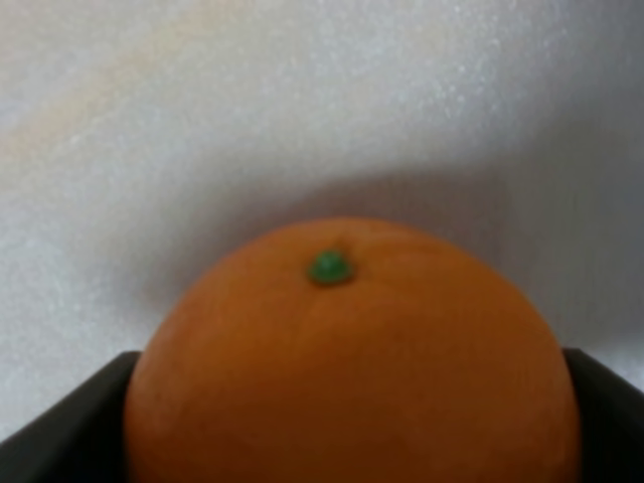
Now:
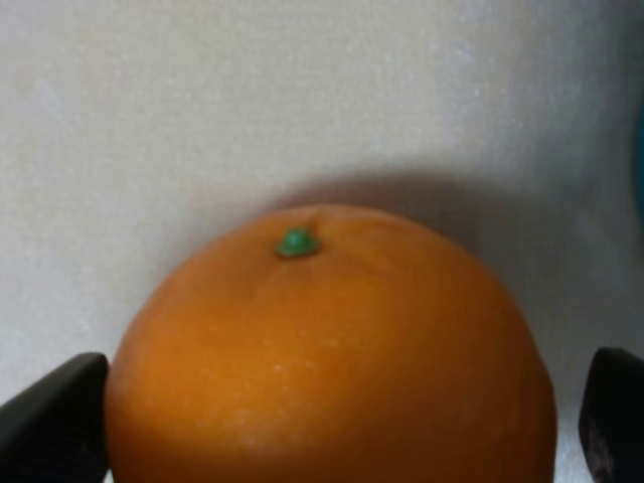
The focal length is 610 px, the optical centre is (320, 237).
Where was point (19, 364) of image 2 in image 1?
out of view
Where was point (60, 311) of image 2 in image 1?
out of view
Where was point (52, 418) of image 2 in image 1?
on the gripper
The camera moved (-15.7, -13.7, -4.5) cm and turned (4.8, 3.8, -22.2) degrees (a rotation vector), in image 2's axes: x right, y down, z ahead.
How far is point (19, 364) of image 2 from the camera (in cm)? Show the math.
Match in image 1: out of view, so can't triangulate
Depth by eye ~ 14.1 cm
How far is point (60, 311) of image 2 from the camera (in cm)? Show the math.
Match in image 1: out of view, so can't triangulate
Depth by eye ~ 13.8 cm
